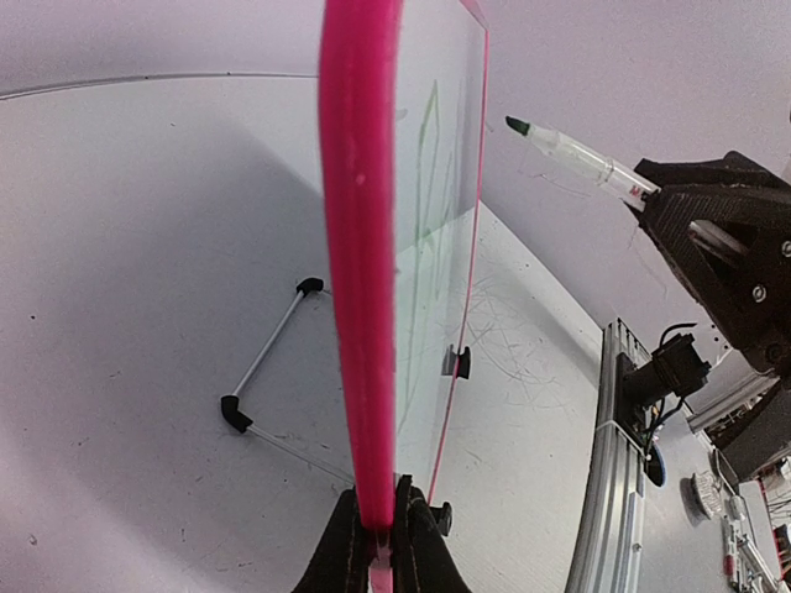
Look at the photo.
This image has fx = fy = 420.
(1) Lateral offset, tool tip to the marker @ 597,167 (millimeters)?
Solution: right 65
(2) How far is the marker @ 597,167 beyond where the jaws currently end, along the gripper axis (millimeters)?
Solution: 58
